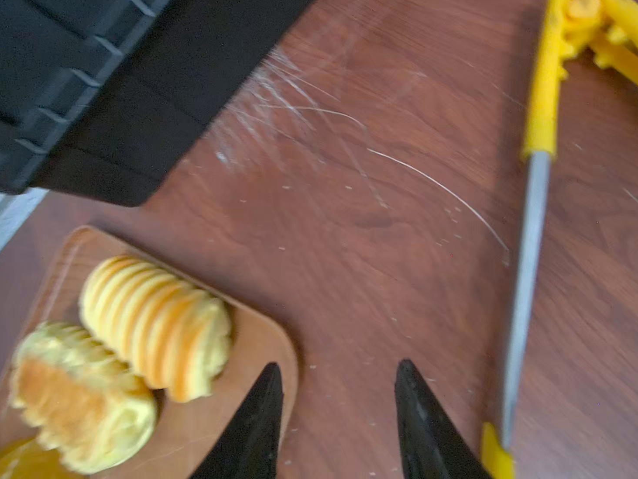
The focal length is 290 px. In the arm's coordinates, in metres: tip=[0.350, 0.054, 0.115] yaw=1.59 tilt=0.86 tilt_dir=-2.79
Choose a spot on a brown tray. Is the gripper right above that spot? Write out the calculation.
Brown tray: at (190, 425)
Spot straight below the gripper: (399, 354)
Offset right in the picture ≈ -0.158 m
Offset up in the picture ≈ -0.051 m
Picture right, in the arm's axes = (cos(yaw), sin(yaw)) = (cos(1.59), sin(1.59)) = (-0.019, 1.000)
Picture up, in the arm's axes = (-sin(yaw), cos(yaw)) = (-1.000, -0.019)
Move = offset right × picture right + offset up × picture up = -0.158 × (-0.019, 1.000) + (-0.051) × (-1.000, -0.019) = (0.054, -0.157) m
New position = tip + move = (0.350, 0.054) + (0.054, -0.157) = (0.404, -0.103) m
Length of the move = √(0.054² + (-0.157)²) = 0.166 m
Lined up (within 0.02 m)? 0.166 ≥ 0.02, so no
